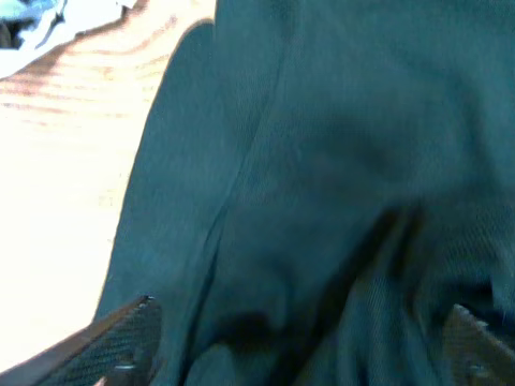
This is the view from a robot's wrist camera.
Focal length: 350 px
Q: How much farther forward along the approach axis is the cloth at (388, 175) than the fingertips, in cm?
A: About 9.2 cm.
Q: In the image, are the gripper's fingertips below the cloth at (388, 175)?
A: Yes.
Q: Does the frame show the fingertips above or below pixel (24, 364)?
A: Above.
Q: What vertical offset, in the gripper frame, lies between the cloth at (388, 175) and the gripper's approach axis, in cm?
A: Up: 0.3 cm.
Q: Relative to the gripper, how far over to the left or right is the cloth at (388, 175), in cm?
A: Right: 4.2 cm.
